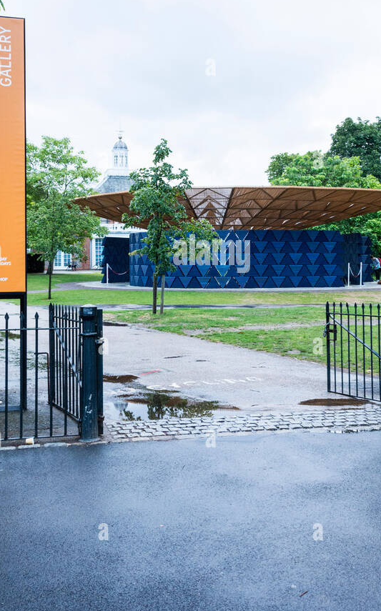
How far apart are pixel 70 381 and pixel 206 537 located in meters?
4.17

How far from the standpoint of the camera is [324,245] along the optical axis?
4893 centimetres

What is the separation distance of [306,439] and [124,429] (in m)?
2.22

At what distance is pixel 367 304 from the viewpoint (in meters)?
26.3

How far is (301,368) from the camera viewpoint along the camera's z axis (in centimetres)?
1217

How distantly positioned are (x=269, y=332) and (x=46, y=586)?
47.2ft

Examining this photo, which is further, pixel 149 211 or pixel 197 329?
pixel 149 211

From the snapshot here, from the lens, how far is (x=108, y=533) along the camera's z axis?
15.1 ft

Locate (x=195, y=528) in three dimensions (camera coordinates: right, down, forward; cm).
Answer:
(4, 167, 465)

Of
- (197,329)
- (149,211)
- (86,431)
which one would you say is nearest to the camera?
(86,431)

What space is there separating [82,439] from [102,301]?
2509 cm

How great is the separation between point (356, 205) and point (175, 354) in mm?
35325

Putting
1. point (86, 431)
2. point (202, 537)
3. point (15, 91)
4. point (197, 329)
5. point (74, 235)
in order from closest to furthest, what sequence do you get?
point (202, 537) → point (86, 431) → point (15, 91) → point (197, 329) → point (74, 235)

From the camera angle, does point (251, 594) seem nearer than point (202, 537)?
Yes

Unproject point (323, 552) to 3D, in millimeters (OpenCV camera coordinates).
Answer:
(913, 1687, 4223)

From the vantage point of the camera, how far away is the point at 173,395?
973 centimetres

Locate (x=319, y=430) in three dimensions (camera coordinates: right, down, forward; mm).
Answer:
(1559, 1509, 7409)

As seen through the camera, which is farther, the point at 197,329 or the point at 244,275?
the point at 244,275

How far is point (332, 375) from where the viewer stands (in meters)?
11.4

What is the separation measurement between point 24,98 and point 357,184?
58381mm

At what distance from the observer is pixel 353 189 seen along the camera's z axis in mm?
40244

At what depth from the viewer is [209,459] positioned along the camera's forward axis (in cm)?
636

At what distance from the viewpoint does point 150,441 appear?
7058mm
